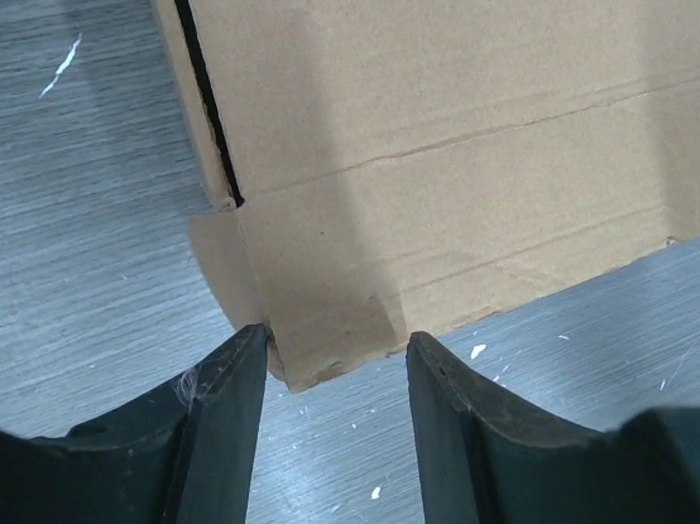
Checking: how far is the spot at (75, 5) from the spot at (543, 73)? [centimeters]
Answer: roughly 15.5cm
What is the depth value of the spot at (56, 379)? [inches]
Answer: Around 8.0in.
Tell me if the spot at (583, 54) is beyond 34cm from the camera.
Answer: no
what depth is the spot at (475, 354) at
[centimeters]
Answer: Roughly 28.8cm from the viewpoint.
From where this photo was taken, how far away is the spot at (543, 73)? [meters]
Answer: It's roughly 0.157m from the lens.
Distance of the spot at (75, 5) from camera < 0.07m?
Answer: no
